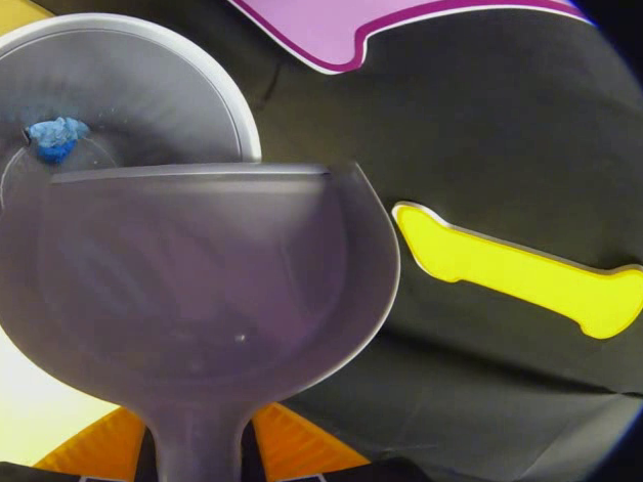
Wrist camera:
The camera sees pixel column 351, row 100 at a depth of 22.1 cm.
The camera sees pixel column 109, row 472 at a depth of 5.8 cm.
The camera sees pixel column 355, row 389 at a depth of 67.4 cm.
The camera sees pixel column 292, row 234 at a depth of 18.1 cm.
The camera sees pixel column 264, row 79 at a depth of 24.2 cm.
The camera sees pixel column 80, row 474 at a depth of 5.2 cm.
